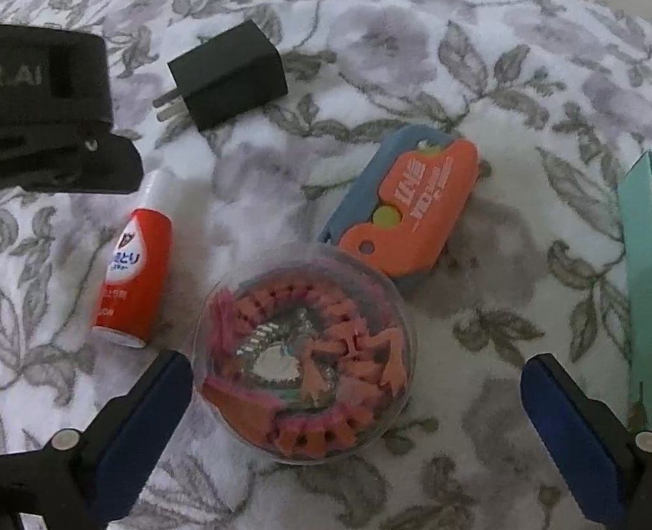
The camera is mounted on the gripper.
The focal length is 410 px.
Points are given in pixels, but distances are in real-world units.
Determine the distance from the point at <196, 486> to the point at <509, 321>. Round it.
The distance is about 14 cm.
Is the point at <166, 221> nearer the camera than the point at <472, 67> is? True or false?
True
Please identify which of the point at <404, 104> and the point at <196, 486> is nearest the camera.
I'd say the point at <196, 486>.
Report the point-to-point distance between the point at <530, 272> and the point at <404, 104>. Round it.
It's about 11 cm.
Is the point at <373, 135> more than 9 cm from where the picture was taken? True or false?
True
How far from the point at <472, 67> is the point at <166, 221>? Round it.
Estimated: 19 cm.
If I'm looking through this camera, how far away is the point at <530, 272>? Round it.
Close to 16 cm.
